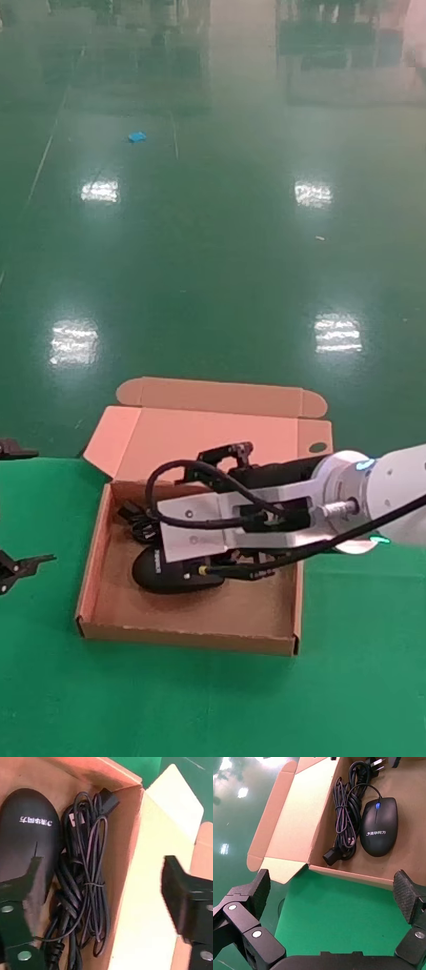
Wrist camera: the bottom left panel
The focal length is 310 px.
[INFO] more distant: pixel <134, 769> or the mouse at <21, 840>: pixel <134, 769>
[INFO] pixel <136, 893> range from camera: 35.0 cm
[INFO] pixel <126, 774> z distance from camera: 28.3 cm
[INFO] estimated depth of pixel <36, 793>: 26.4 cm
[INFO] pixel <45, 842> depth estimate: 25.9 cm
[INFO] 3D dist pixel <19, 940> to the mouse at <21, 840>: 16.3 cm
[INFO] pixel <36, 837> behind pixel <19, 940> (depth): 15.8 cm
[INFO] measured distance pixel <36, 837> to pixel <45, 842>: 0.9 cm
